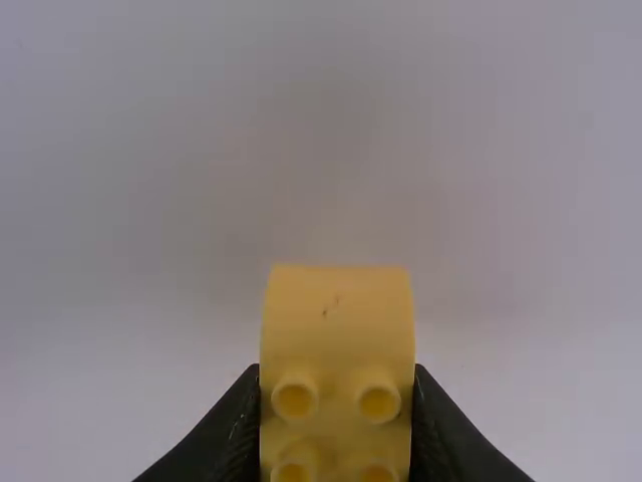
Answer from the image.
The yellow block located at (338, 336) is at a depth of 3.3 inches.
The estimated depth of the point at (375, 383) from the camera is 3.1 inches.
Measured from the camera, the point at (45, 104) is 4.3 inches away.
